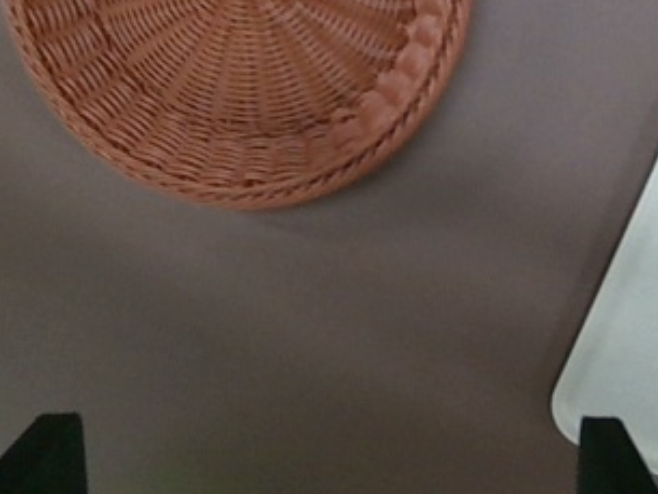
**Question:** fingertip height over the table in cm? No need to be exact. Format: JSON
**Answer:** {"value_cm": 40}

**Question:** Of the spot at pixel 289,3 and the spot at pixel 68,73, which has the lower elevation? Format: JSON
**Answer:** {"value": "spot at pixel 289,3"}

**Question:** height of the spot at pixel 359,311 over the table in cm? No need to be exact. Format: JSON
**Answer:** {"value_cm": 0}

